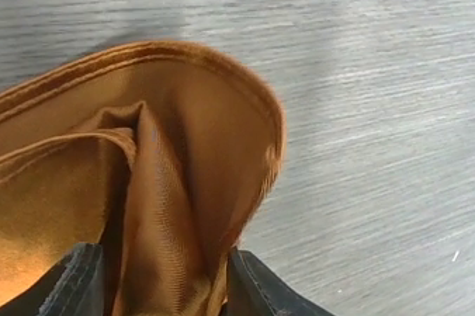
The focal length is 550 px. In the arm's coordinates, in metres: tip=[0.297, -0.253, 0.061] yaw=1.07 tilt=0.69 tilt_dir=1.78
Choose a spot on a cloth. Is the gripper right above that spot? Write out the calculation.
Cloth: pixel (138, 150)
Spot straight below the gripper: (138, 235)
Offset right in the picture: about 0.006 m
Offset up in the picture: about 0.023 m
Picture right, in the arm's axes = (cos(yaw), sin(yaw)) = (cos(1.07), sin(1.07)) = (0.480, 0.877)
Picture up, in the arm's axes = (-sin(yaw), cos(yaw)) = (-0.877, 0.480)
Move = offset right * picture right + offset up * picture up = 0.006 * (0.480, 0.877) + 0.023 * (-0.877, 0.480) = (-0.017, 0.016) m
Target = tip + move = (0.297, -0.253) + (-0.017, 0.016) = (0.280, -0.237) m
Length of the move = sqrt((-0.017)^2 + 0.016^2) = 0.023 m
Lined up (within 0.02 m)? 0.023 >= 0.02, so no
